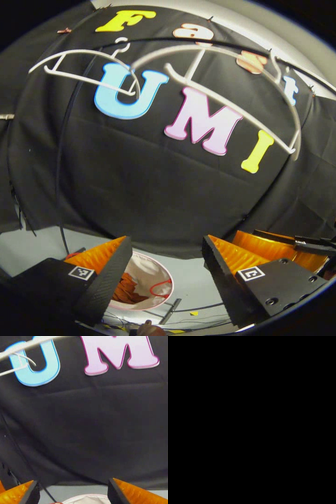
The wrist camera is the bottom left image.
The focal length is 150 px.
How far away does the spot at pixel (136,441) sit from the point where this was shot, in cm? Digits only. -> 74.3
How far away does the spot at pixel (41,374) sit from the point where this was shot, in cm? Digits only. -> 66.7
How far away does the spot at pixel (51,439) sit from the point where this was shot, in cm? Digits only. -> 86.8
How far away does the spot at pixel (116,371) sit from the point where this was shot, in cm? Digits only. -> 59.5
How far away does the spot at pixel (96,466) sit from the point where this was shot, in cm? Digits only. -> 89.7
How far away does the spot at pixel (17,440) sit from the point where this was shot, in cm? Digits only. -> 93.1
